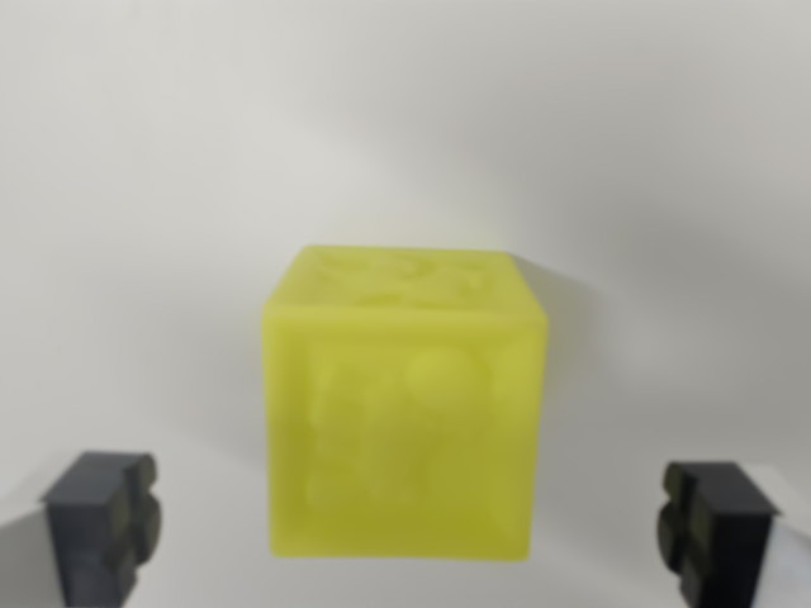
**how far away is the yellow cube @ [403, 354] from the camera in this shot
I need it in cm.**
12.1 centimetres.

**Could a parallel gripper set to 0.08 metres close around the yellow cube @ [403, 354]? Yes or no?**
Yes.

